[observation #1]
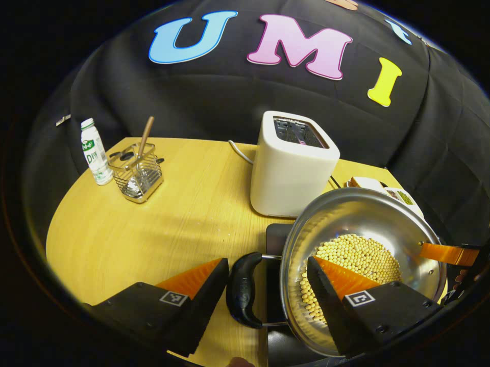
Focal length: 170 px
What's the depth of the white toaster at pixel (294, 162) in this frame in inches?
From where the picture was taken, the white toaster at pixel (294, 162) is about 8.2 inches away.

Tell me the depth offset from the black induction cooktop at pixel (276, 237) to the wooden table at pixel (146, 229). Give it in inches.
Along the optical axis, the wooden table at pixel (146, 229) is offset behind the black induction cooktop at pixel (276, 237) by 1.9 inches.

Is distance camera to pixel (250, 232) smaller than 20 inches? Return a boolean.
True

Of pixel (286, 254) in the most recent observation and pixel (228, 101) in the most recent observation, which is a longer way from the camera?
Measured from the camera, the farther of pixel (286, 254) in the most recent observation and pixel (228, 101) in the most recent observation is pixel (228, 101) in the most recent observation.

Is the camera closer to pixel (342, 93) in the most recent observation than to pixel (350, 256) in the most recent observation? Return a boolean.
False

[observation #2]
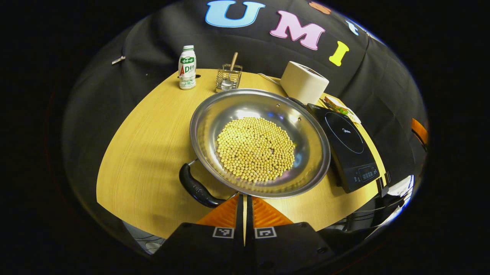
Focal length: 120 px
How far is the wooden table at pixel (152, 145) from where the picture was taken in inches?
Relative to the camera, the wooden table at pixel (152, 145) sits at a depth of 8.3 inches.

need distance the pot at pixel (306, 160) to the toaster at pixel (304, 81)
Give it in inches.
The estimated distance from the toaster at pixel (304, 81) to the pot at pixel (306, 160) is 13.1 inches.

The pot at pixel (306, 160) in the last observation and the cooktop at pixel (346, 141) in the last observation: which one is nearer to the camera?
For the pot at pixel (306, 160) in the last observation versus the cooktop at pixel (346, 141) in the last observation, closer to the camera is the pot.

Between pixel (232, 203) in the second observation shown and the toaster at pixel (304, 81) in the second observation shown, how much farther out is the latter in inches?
Compared with pixel (232, 203) in the second observation shown, the toaster at pixel (304, 81) in the second observation shown is farther from the lens by 9.9 inches.

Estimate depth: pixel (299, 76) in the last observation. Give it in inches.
Pixel (299, 76) in the last observation lies at roughly 15.0 inches from the camera.

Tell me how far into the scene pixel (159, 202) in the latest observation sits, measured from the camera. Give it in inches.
Pixel (159, 202) in the latest observation is at a depth of 5.6 inches.

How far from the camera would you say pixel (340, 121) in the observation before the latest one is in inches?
The range from the camera to pixel (340, 121) in the observation before the latest one is 22.0 inches.

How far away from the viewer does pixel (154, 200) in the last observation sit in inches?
Pixel (154, 200) in the last observation appears at a camera distance of 5.6 inches.

